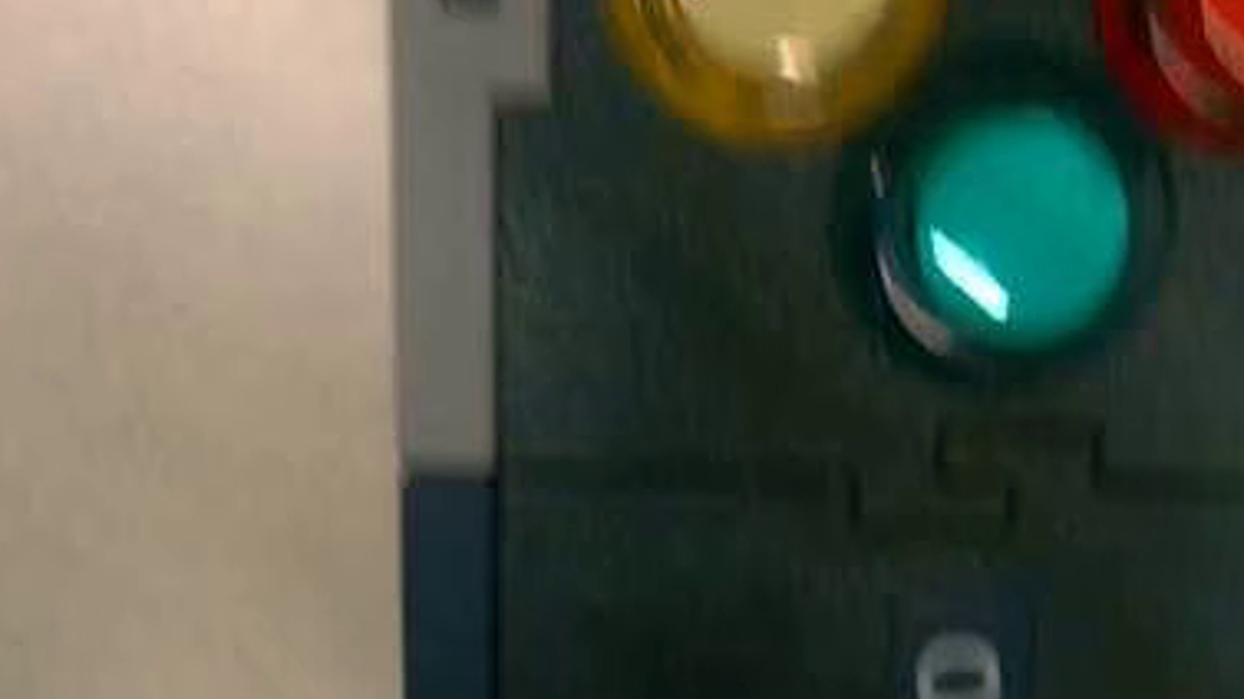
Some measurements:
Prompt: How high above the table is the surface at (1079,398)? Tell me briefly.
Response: The surface at (1079,398) is 0.084 metres above the table.

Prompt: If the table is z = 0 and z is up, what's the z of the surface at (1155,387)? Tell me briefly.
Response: The surface at (1155,387) is 0.084 metres above the table.

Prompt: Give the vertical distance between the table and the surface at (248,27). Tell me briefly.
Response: The surface at (248,27) is 0.000 metres above the table.

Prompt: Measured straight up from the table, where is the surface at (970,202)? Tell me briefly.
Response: The surface at (970,202) is 0.092 metres above the table.

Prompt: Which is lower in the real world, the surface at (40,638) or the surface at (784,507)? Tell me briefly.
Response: The one that's lower is the surface at (40,638).

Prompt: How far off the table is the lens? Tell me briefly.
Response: The camera is 0.228 metres above the table.

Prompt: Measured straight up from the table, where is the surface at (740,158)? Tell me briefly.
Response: Measured up from the table, the surface at (740,158) is at 0.084 metres.

